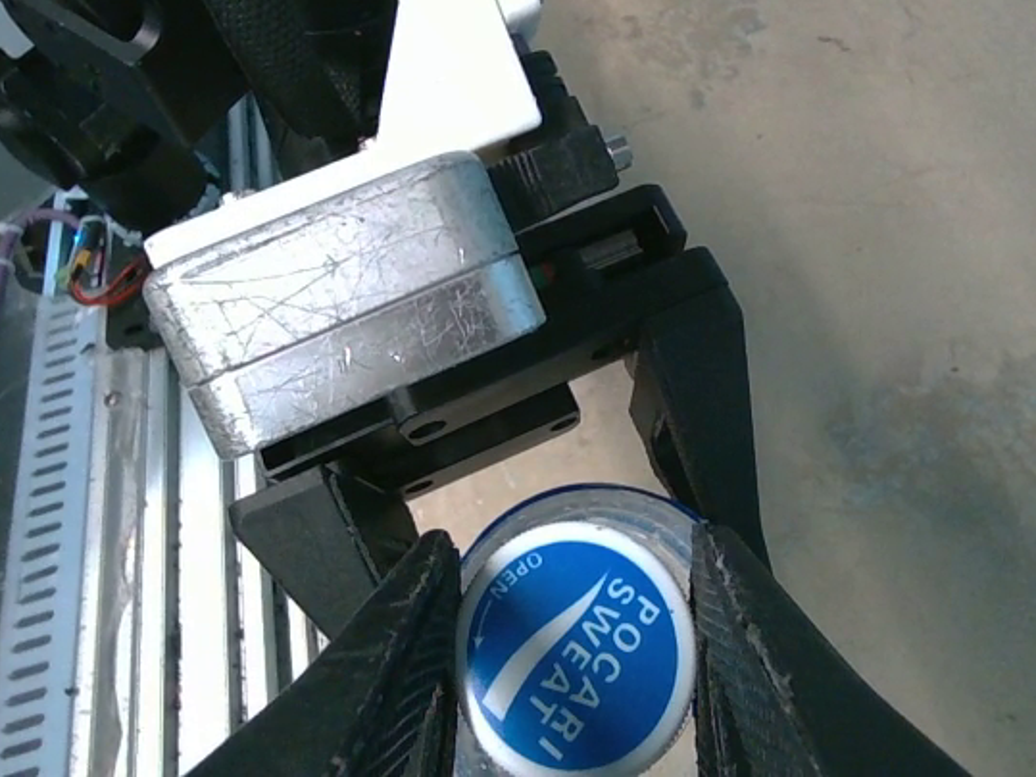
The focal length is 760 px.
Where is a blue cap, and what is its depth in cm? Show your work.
Pixel: (573, 637)
Opposite edges: (458, 649), (692, 649)
Size in the image = 692 − 458 = 234 px
Physical size ≈ 2.7 cm
Depth = focal length × physical size / size in the image = 760 × 2.7 / 234 = 8.8 cm
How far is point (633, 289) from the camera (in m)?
0.146
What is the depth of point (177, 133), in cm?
20.6
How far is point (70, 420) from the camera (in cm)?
40.8
